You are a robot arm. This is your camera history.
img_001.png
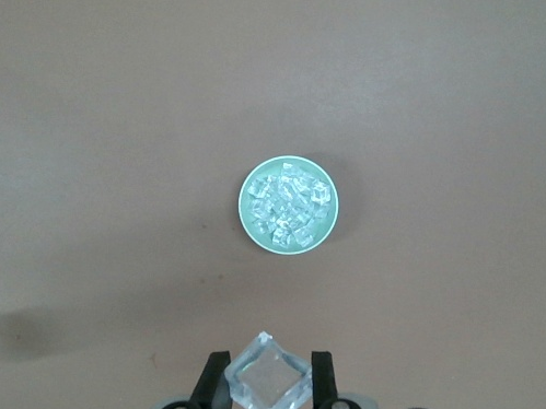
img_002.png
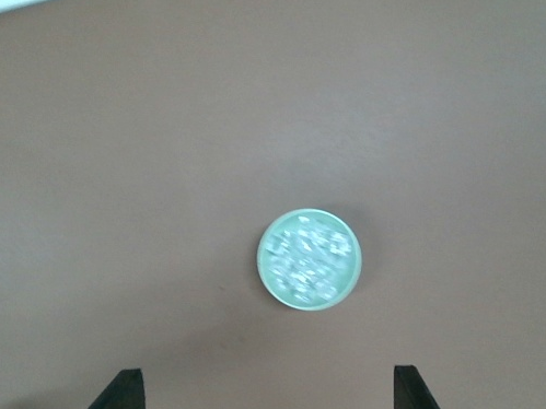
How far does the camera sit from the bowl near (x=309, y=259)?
574 mm

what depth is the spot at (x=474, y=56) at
597 mm

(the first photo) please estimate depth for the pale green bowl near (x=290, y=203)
588 mm

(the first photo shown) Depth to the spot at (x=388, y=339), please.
642 mm

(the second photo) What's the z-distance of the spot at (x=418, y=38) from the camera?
598 mm

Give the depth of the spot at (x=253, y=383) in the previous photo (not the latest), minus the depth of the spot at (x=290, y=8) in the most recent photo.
-447 mm

